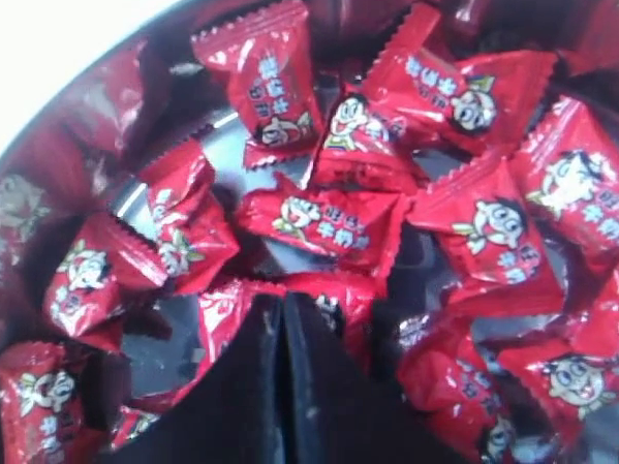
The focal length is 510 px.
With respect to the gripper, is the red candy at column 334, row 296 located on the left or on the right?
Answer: Easy: right.
